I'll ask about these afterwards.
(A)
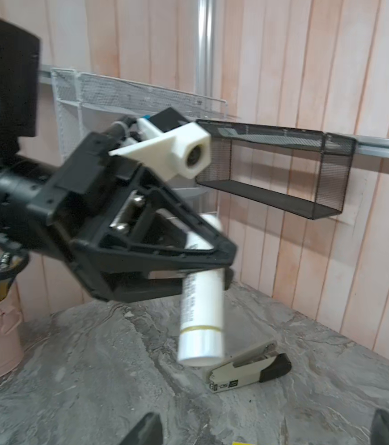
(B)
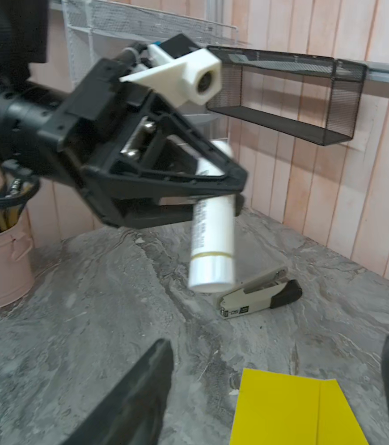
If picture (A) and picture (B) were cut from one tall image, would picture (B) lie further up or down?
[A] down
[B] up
A

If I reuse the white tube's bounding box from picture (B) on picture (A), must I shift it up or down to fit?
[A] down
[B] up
A

